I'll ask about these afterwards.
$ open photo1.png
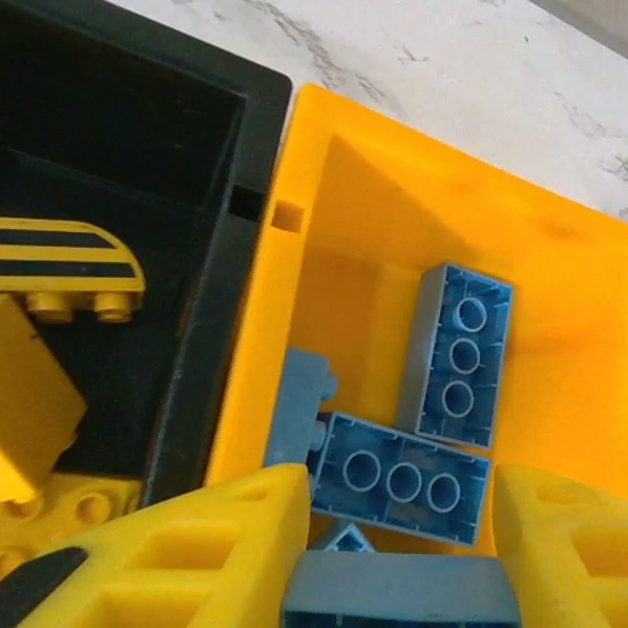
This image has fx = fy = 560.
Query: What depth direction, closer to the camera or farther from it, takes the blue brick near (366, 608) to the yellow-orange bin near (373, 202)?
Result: Farther.
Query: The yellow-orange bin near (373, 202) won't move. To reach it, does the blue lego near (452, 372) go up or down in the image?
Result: Up.
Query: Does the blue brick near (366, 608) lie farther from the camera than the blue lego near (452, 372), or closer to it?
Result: Closer.
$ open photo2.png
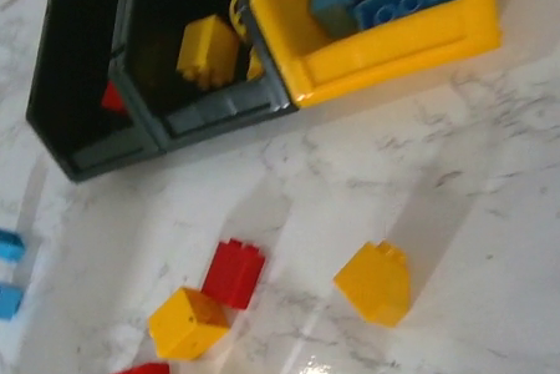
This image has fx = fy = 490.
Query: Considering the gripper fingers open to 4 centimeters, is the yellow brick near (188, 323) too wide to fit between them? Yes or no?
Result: Yes.
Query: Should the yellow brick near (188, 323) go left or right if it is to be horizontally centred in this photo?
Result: Right.
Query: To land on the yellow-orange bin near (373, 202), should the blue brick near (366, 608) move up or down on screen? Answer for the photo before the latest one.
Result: Up.
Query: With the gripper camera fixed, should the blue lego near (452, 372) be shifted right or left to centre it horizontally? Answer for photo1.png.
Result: Left.
